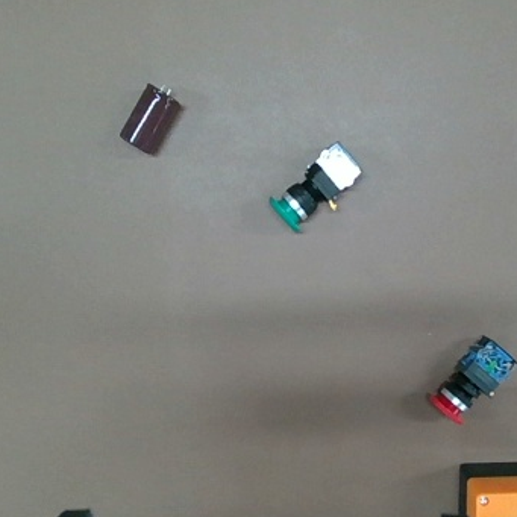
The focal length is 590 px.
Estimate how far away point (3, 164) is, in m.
0.520
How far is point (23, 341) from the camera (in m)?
0.549
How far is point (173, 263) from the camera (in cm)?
53.4
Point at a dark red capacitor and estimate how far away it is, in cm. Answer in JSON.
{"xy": [156, 109], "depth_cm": 48.7}
